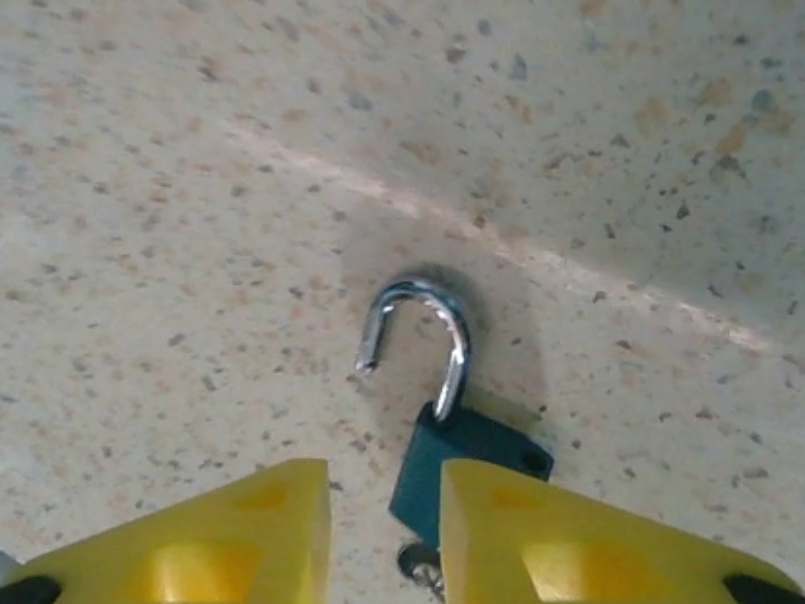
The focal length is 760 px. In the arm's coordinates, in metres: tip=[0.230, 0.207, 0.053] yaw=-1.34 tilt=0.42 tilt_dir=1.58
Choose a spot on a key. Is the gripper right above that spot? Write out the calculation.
Key: pixel (419, 564)
Where the gripper would land: (479, 340)
Error right in the image ≈ -0.010 m
Error up in the image ≈ -0.053 m
Image right, in the arm's axes = (cos(yaw), sin(yaw)) = (cos(-1.34), sin(-1.34)) = (0.229, -0.973)
Image up, in the arm's axes = (-sin(yaw), cos(yaw)) = (0.973, 0.229)
Move = error right × image right + error up × image up = -0.010 × (0.229, -0.973) + (-0.053) × (0.973, 0.229) = (-0.054, -0.002) m
New position = tip + move = (0.230, 0.207) + (-0.054, -0.002) = (0.176, 0.205) m
Distance to move = √((-0.054)² + (-0.002)²) = 0.054 m
Lined up (within 0.02 m)? 0.054 ≥ 0.02, so no
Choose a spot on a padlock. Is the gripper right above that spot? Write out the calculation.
Padlock: pixel (423, 476)
Where the gripper would land: (479, 340)
Error right in the image ≈ -0.007 m
Error up in the image ≈ -0.025 m
Image right, in the arm's axes = (cos(yaw), sin(yaw)) = (cos(-1.34), sin(-1.34)) = (0.229, -0.973)
Image up, in the arm's axes = (-sin(yaw), cos(yaw)) = (0.973, 0.229)
Move = error right × image right + error up × image up = -0.007 × (0.229, -0.973) + (-0.025) × (0.973, 0.229) = (-0.026, 0.001) m
New position = tip + move = (0.230, 0.207) + (-0.026, 0.001) = (0.204, 0.208) m
Distance to move = √((-0.026)² + 0.001²) = 0.026 m
Lined up (within 0.02 m)? 0.026 ≥ 0.02, so no
